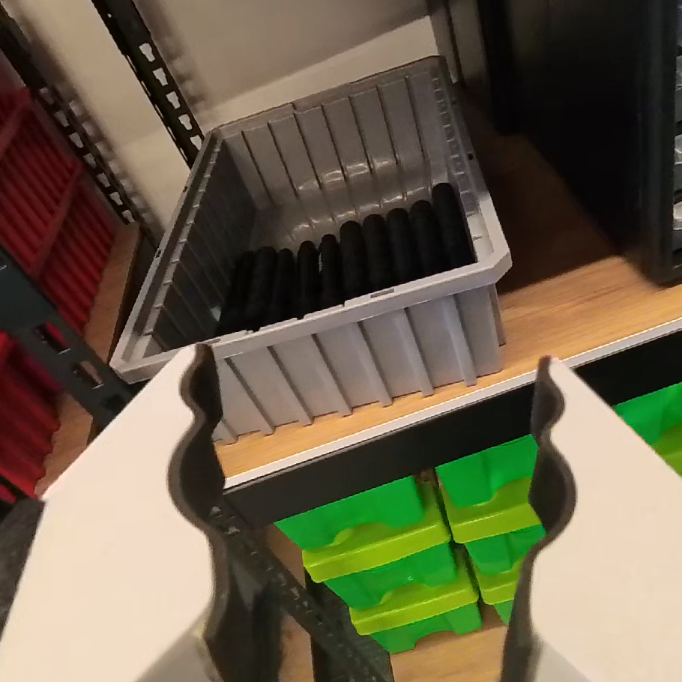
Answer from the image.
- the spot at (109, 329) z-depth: 29.5 inches
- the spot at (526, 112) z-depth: 25.1 inches
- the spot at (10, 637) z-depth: 2.7 inches
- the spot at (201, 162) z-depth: 26.0 inches
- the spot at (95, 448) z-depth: 4.0 inches
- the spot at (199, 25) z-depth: 35.4 inches
